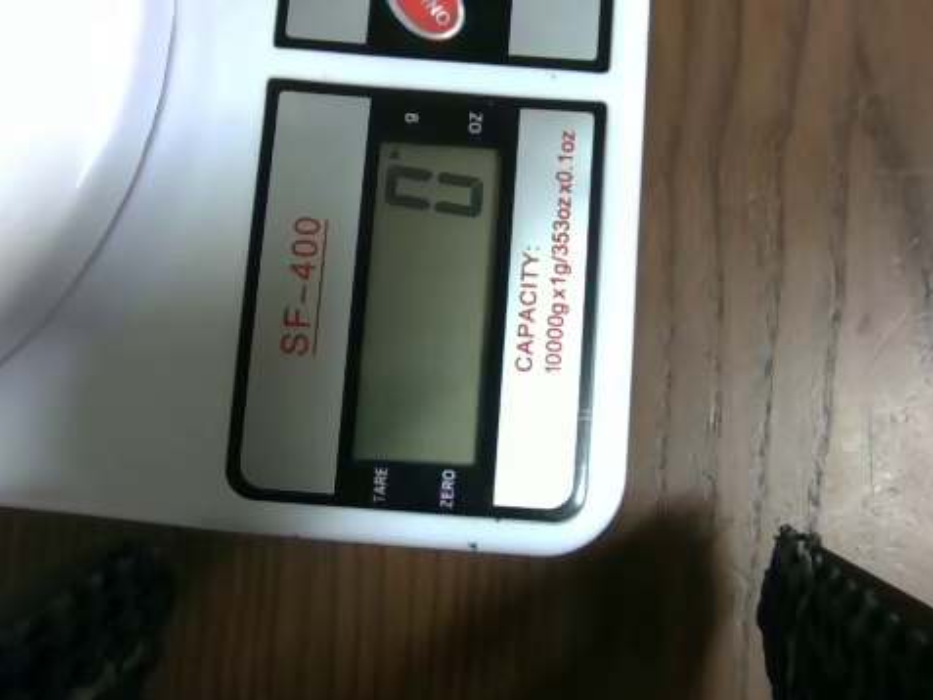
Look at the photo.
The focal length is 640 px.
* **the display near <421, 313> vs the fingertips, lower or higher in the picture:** higher
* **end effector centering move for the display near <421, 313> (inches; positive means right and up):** [-0.3, 1.3]
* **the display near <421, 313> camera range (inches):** 4.0
